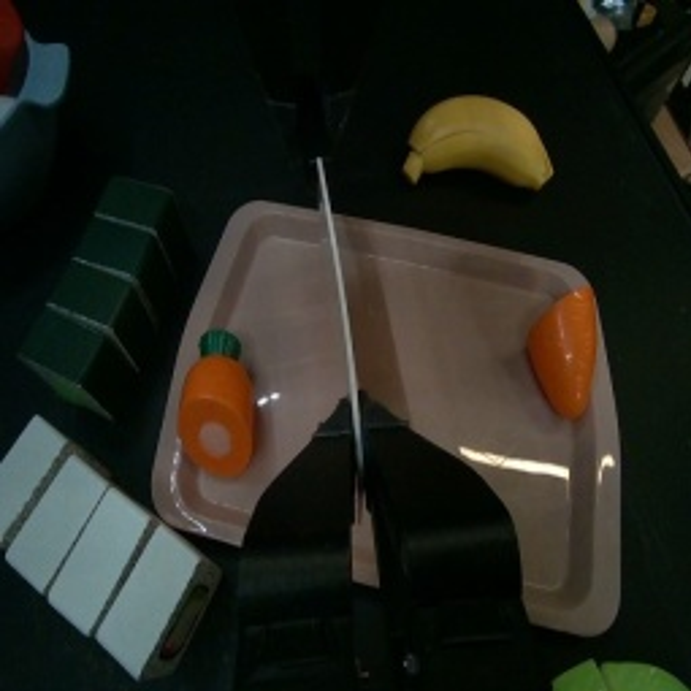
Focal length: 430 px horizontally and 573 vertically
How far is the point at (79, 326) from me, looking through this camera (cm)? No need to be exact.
About 22 cm
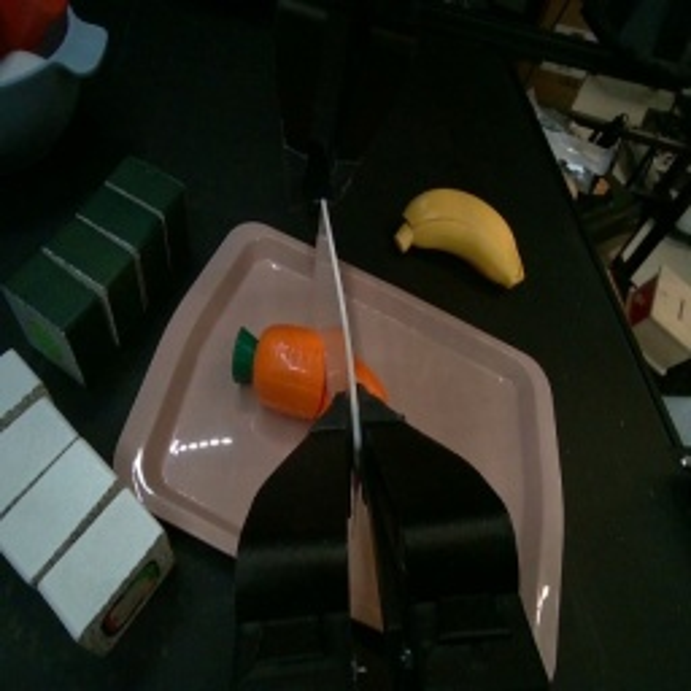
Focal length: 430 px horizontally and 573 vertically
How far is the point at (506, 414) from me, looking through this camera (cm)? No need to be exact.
About 28 cm
